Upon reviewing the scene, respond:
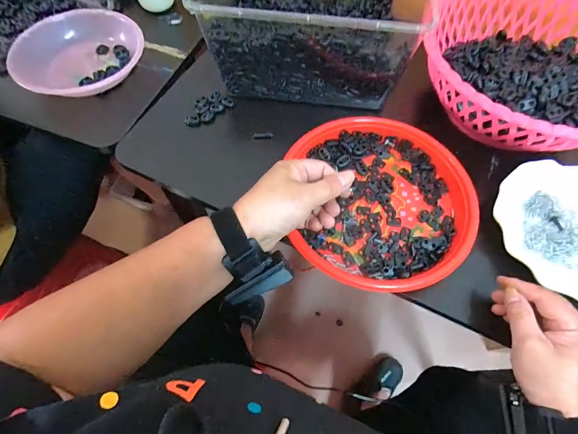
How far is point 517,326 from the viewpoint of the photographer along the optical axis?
0.309 m

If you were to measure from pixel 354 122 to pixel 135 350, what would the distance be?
0.387 m

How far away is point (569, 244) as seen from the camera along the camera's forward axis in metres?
0.385

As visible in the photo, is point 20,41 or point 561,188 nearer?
point 561,188

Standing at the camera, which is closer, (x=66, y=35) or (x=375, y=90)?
(x=375, y=90)

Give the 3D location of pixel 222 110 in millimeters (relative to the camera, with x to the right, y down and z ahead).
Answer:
(-100, -160, 485)

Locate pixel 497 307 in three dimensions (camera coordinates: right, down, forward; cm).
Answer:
(22.7, 9.8, 35.0)

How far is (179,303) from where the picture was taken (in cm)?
27.9

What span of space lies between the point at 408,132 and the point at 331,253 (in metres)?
0.214

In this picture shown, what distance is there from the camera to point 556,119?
1.292 ft

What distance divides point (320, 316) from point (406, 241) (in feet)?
2.375

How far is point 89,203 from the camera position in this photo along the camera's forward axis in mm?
699

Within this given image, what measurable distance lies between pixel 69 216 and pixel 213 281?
0.535 metres

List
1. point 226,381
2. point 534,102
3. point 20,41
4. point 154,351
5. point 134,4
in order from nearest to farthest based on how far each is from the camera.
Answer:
1. point 226,381
2. point 154,351
3. point 534,102
4. point 20,41
5. point 134,4

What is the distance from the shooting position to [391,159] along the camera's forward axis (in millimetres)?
446

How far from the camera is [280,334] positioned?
105.5 cm

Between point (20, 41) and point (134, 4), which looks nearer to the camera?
point (20, 41)

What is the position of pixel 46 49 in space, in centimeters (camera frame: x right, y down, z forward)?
(-37.2, -25.7, 49.3)

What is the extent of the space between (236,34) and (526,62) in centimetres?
40.1

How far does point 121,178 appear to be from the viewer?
2.463 ft

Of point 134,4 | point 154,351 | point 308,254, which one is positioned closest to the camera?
point 154,351

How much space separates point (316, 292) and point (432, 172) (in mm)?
711

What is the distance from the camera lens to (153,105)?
47.5 cm
